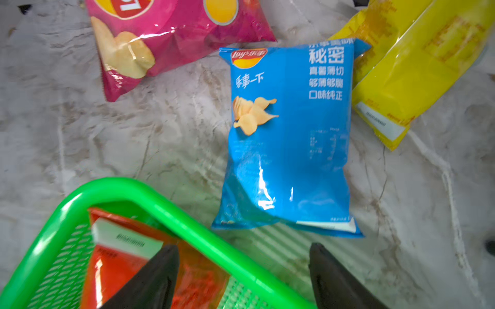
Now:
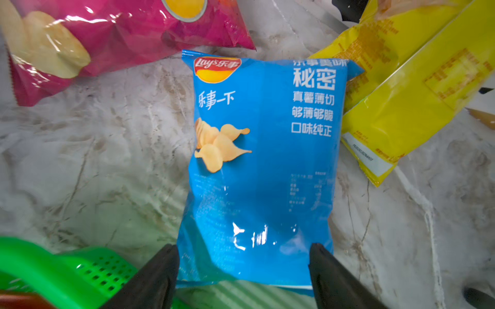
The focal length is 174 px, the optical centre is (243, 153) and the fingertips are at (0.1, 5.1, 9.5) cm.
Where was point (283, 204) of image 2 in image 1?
[305, 153]
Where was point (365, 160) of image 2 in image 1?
[379, 126]
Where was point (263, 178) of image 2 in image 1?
[288, 135]
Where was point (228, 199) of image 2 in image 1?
[263, 152]
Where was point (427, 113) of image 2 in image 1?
[430, 76]
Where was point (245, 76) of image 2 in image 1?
[271, 60]
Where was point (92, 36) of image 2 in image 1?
[158, 45]
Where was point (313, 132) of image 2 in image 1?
[327, 97]
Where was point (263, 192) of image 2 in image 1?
[289, 146]
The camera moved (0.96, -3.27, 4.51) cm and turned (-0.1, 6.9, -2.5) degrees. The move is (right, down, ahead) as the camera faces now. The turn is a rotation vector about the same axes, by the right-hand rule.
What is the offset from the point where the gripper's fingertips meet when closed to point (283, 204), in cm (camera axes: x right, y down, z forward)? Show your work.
Same point in image 1: (305, 153)
Lens distortion: small
Without the rotation = (305, 153) rotated by (0.1, -6.9, 2.5) degrees = (282, 155)
Disparity in y = 155 − 204 = -49 px
Pixels from centre = 155 − 153 = 2 px
Depth = (focal length × move down − pixels from centre × move ahead) / disparity = (174 × (-3.27) − 2 × 4.51) / (-49) = (-568.98 − 9.02) / (-49) = -578 / (-49) = 11.8 cm
Right of the camera ≈ 2.7 cm
Down from the camera ≈ 3.2 cm
From the fingertips = (right, down, depth) − fingertips = (2.7, 3.2, 11.8) − (0.1, 5.1, 9.5) = (2.6, -1.9, 2.3) cm
Between the fingers? no
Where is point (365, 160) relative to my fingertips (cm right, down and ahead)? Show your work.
Same point in image 1: (379, 126)
Lens distortion: small, but non-square pixels can throw off triangulation
Depth by eye ≈ 19.4 cm
Right of the camera = (x − centre x) × depth / focal length = (365 − 243) × 19.4 / 174 = 13.6 cm
Down from the camera = (y − centre y) × depth / focal length = (160 − 153) × 19.4 / 174 = 0.8 cm
From the fingertips = (right, down, depth) − fingertips = (13.6, 0.8, 19.4) − (0.1, 5.1, 9.5) = (13.5, -4.3, 9.9) cm
Between the fingers? no
